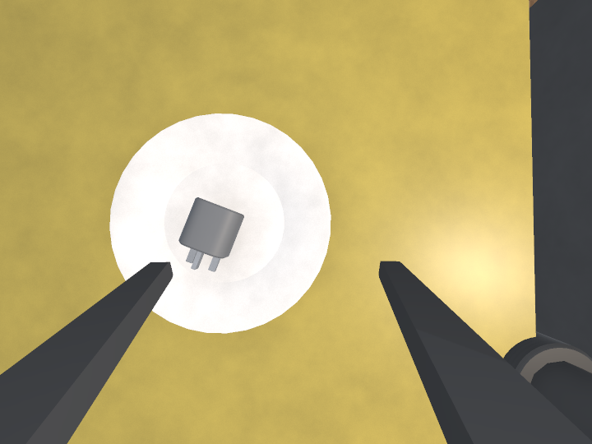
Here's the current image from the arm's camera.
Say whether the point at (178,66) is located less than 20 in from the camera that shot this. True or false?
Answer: True
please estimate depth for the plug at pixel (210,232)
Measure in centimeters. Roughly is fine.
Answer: Approx. 24 cm
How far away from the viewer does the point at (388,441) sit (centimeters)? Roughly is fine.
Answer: Approx. 27 cm
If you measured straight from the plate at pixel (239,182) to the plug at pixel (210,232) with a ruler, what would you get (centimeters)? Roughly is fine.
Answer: Approx. 6 cm
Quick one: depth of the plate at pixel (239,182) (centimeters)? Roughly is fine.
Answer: Approx. 28 cm
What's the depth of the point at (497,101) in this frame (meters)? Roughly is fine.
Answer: Approx. 0.29 m
